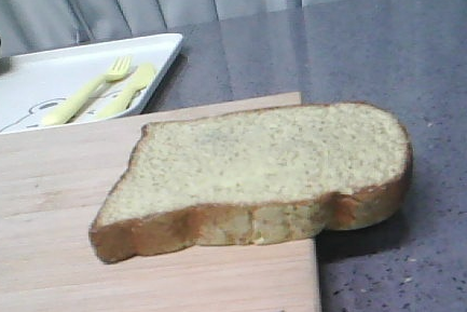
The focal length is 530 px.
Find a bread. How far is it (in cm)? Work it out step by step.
Location: (274, 175)
Edge pixels: (109, 194), (410, 159)
Size in the image = √((410 - 109)² + (194 - 159)²) = 303 px
True size ≈ 13.9 cm
Distance from the camera = focal length · true size / size in the image = 530 · 13.9 / 303 = 24.3 cm
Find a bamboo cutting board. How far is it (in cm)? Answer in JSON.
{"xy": [22, 311], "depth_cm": 21.5}
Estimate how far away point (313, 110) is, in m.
0.299
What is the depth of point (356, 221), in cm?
22.6
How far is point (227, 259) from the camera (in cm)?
22.3
